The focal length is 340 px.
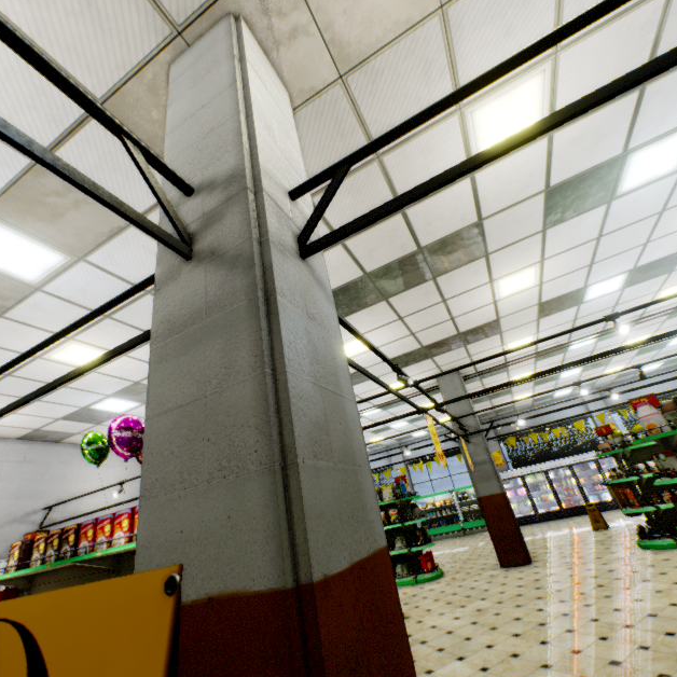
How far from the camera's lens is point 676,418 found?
16.9 ft

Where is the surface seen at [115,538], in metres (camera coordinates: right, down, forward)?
(-2.69, 2.42, 4.17)

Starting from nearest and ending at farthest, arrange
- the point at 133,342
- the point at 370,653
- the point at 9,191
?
the point at 370,653 → the point at 133,342 → the point at 9,191

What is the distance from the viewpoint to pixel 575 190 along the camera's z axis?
4.69 m

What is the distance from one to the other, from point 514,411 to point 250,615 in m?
19.8

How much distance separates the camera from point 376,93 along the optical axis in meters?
3.14

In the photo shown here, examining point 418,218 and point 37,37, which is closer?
point 37,37

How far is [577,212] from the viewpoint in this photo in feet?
16.8

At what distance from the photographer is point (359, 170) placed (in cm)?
381

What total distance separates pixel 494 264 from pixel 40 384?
858 cm

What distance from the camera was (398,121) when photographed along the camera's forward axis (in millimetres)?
3405

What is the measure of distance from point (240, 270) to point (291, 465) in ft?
2.65

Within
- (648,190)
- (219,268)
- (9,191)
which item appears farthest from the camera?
(648,190)

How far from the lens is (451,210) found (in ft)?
15.1

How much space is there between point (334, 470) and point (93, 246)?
4.25 meters

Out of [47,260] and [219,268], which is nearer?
[219,268]

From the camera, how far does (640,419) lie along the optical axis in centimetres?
518

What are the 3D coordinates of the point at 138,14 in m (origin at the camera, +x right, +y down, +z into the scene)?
(-1.39, -2.24, 2.41)

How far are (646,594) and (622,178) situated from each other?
5760 mm

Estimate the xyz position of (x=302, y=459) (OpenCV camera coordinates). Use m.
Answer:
(-0.11, 0.38, 1.09)

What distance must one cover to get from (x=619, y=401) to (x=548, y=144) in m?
17.1

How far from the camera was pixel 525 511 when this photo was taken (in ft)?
52.3

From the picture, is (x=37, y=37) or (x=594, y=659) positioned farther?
(x=594, y=659)
